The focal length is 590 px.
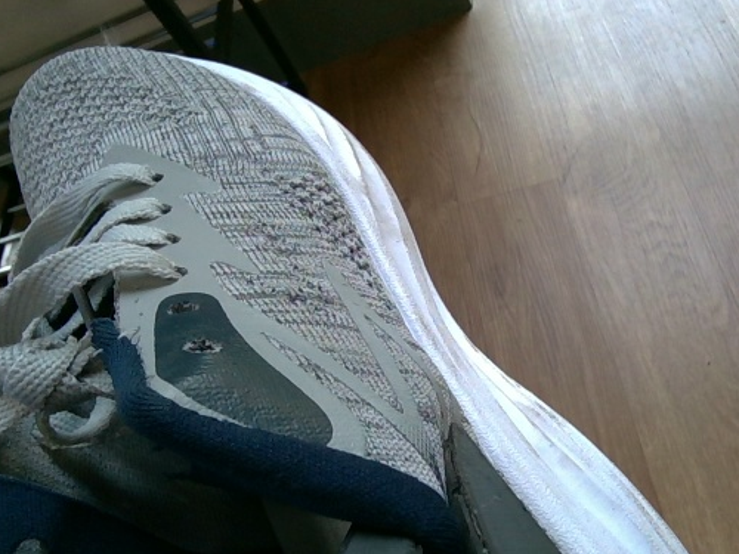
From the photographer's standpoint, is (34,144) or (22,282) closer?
(22,282)

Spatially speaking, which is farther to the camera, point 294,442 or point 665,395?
point 665,395

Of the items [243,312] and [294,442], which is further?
[243,312]

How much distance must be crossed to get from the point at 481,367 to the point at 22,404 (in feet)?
0.321

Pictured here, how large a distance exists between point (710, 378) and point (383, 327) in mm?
530

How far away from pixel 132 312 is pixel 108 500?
0.039 metres

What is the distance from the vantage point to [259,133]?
15.6 centimetres

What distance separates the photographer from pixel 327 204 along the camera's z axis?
0.468 feet

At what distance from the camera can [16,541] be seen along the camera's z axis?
4.16 inches

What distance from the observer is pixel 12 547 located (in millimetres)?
105

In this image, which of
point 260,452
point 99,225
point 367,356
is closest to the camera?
point 260,452

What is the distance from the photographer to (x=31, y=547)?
0.106 m

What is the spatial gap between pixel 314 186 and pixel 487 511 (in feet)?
0.307

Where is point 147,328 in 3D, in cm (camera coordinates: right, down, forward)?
(-3.6, 0.8, 9.5)

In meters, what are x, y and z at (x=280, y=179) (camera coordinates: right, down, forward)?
(-0.021, -0.023, 0.144)

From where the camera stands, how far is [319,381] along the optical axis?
0.085m

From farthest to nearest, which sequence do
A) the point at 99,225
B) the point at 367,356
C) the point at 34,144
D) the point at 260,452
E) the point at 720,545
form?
the point at 720,545 > the point at 34,144 > the point at 99,225 > the point at 367,356 > the point at 260,452

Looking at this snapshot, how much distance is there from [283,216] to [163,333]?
49 millimetres

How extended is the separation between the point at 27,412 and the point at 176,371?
41 mm

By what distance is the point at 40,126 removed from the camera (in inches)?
6.97

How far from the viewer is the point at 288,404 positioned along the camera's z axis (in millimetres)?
79

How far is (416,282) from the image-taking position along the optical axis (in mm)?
155

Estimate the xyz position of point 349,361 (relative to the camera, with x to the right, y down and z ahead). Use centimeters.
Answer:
(-0.3, 1.3, 9.3)
